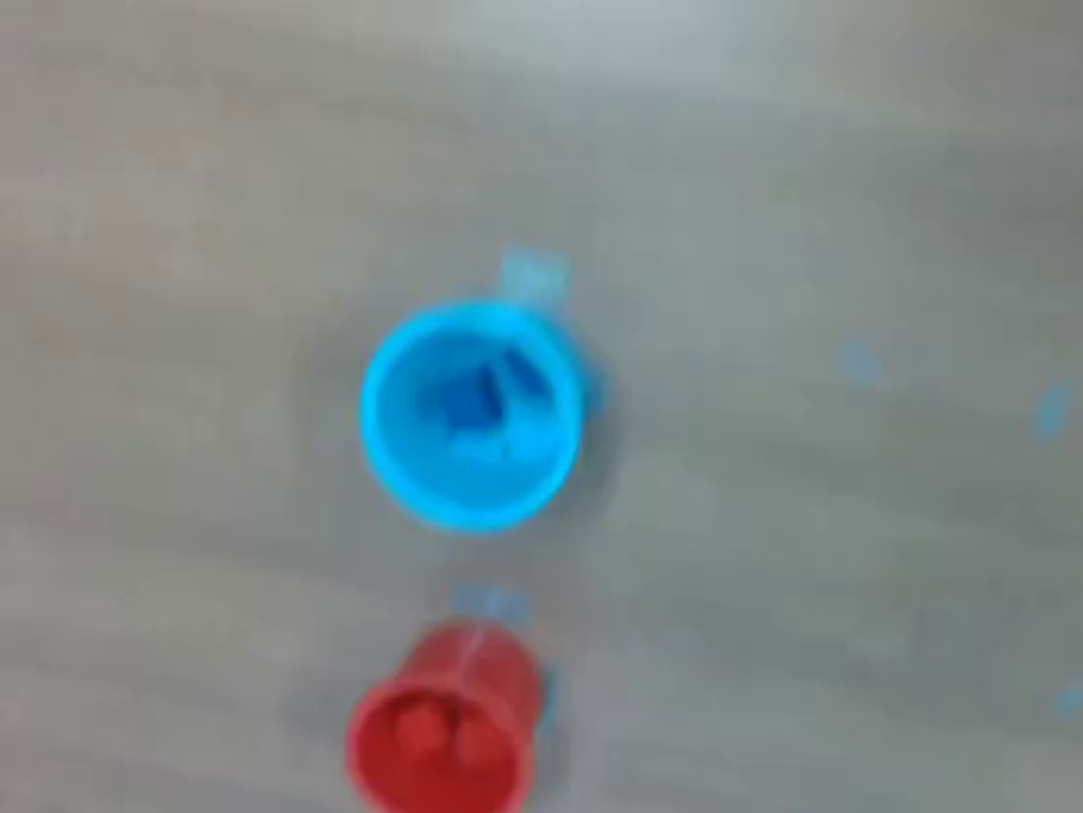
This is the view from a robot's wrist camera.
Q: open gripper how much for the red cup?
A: Maybe 10.9cm.
